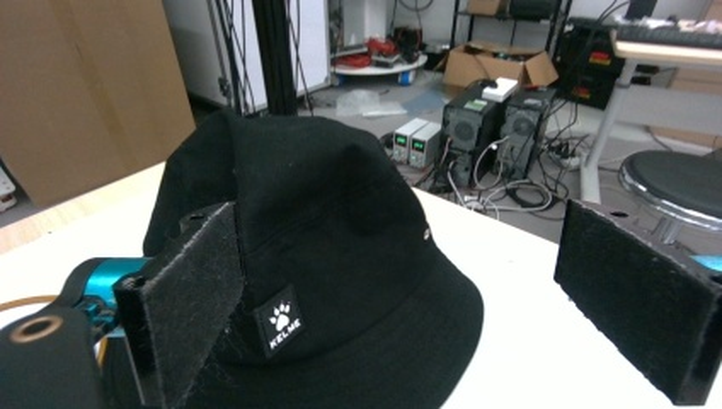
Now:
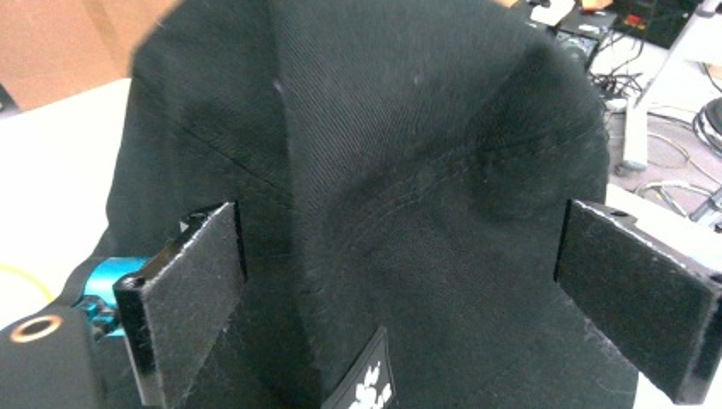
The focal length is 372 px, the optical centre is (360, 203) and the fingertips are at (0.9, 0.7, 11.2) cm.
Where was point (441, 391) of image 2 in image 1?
[334, 331]
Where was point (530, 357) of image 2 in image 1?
[392, 315]
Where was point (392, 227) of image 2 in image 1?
[298, 237]
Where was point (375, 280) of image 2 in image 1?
[289, 264]
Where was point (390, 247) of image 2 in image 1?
[298, 248]
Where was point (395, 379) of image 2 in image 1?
[303, 318]
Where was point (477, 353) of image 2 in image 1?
[357, 312]
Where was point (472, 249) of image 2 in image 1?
[349, 250]
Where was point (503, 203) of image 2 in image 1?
[362, 223]
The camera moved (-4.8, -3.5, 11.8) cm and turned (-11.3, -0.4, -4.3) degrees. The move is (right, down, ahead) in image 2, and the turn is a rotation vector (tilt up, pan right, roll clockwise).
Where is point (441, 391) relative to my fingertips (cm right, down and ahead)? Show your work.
Match in image 1: (334, 331)
Lens distortion: small
Without the rotation = (334, 331) rotated by (11.3, 0.4, 4.3) degrees = (331, 251)
Parallax in y = 251 - 391 = -140 px
Pixels from centre = 251 - 203 = 48 px
Depth = (focal length · move down - pixels from centre · move ahead) / parallax = (372 · (-3.5) - 48 · 11.8) / (-140) = (-1302 - 566.4) / (-140) = -1868.4 / (-140) = 13.3 cm
Right of the camera = (x - centre x) · depth / focal length = (441 - 360) · 13.3 / 372 = 2.9 cm
Down from the camera = (y - centre y) · depth / focal length = (391 - 203) · 13.3 / 372 = 6.7 cm
From the fingertips = (right, down, depth) - fingertips = (2.9, 6.7, 13.3) - (0.9, 0.7, 11.2) = (2.0, 6.0, 2.1) cm
If I closed now, would that point be between the fingertips? no
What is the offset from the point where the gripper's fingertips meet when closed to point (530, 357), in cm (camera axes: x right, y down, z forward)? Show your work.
Match in image 1: (392, 315)
Lens distortion: small
Without the rotation = (392, 315) rotated by (11.3, 0.4, 4.3) degrees = (388, 241)
Parallax in x = 388 - 530 = -142 px
Pixels from centre = 388 - 360 = 28 px
Depth = (focal length · move right - pixels from centre · move ahead) / parallax = (372 · (-4.8) - 28 · 11.8) / (-142) = (-1785.6 - 330.4) / (-142) = -2116 / (-142) = 14.9 cm
Right of the camera = (x - centre x) · depth / focal length = (530 - 360) · 14.9 / 372 = 6.8 cm
Down from the camera = (y - centre y) · depth / focal length = (357 - 203) · 14.9 / 372 = 6.2 cm
From the fingertips = (right, down, depth) - fingertips = (6.8, 6.2, 14.9) - (0.9, 0.7, 11.2) = (5.9, 5.5, 3.7) cm
If I closed now, would that point be between the fingertips? no
